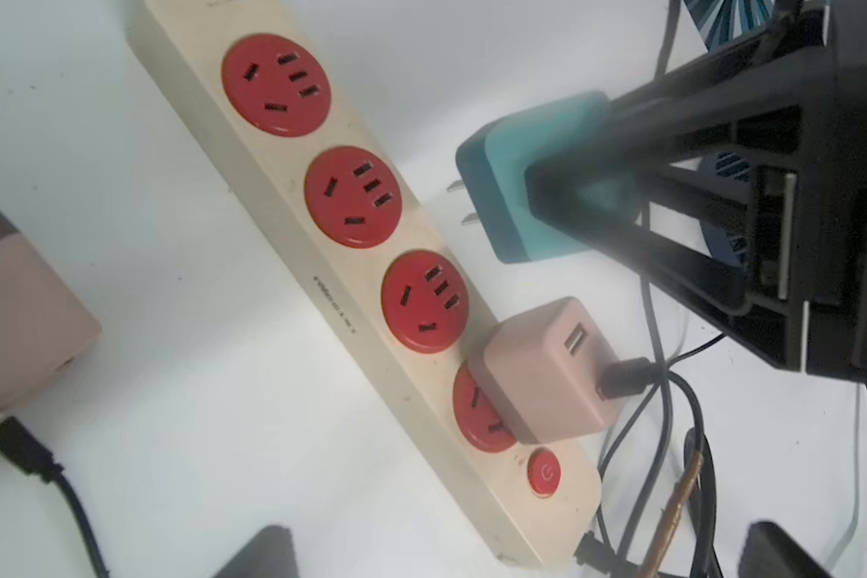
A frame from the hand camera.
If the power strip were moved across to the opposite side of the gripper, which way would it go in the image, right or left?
right
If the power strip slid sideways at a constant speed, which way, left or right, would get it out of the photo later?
right
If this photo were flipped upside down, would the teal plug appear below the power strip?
no
